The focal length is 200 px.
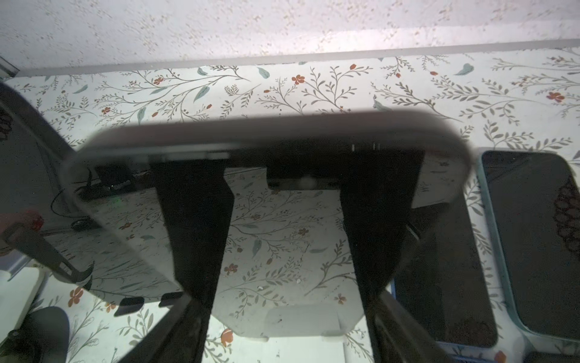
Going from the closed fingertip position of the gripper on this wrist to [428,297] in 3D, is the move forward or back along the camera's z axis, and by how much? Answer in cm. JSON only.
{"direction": "forward", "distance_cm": 7.2}

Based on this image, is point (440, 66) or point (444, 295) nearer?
point (444, 295)

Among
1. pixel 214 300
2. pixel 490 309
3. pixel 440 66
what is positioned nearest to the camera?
pixel 214 300

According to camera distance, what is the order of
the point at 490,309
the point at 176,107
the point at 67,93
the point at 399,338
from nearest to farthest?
the point at 399,338 → the point at 490,309 → the point at 176,107 → the point at 67,93

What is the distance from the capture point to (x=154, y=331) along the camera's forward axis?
0.06 meters

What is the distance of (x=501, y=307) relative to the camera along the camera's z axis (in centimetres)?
16.3

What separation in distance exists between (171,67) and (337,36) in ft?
0.94

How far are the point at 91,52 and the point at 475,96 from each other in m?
0.65

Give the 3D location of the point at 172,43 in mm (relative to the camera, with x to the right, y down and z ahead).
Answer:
(-209, -223, 365)

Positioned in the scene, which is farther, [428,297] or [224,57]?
[224,57]

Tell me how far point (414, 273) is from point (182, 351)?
0.18 meters

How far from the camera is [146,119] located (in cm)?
30.6

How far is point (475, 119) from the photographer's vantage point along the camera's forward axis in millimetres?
232

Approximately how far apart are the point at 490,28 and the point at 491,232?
0.946ft

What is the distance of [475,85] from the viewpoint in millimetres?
250

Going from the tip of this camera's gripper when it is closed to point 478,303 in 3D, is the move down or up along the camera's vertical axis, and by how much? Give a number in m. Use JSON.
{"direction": "down", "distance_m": 0.044}

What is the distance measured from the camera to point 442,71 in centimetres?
26.6

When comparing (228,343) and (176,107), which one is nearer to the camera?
(228,343)

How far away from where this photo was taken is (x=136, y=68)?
37.1 cm

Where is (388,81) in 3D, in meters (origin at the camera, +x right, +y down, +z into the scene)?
(0.134, -0.118, 0.272)

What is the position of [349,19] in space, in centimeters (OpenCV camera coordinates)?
(9.1, -21.9, 30.4)

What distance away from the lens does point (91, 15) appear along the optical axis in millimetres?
336

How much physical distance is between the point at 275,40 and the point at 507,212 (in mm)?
362

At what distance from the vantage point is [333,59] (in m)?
0.30

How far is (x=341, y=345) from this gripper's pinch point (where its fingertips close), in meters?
0.11

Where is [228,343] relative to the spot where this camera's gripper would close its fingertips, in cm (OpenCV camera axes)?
(-5.2, 8.7, 8.3)

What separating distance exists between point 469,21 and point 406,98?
161mm
